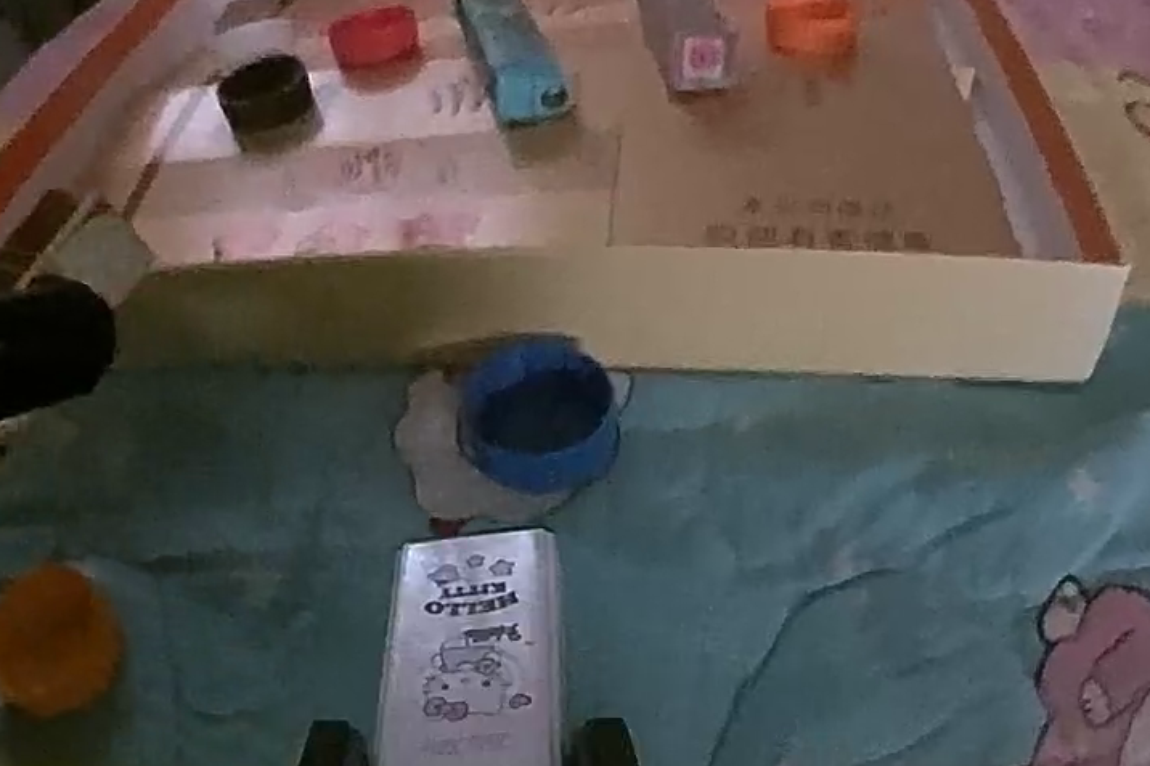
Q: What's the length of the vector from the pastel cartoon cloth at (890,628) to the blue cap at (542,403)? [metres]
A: approx 0.080 metres
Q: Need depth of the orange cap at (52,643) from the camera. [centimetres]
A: It's 18.0 centimetres away.
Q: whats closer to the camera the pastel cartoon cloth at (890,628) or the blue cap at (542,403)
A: The pastel cartoon cloth is the nearer one.
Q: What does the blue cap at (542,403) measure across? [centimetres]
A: Roughly 3.1 centimetres.
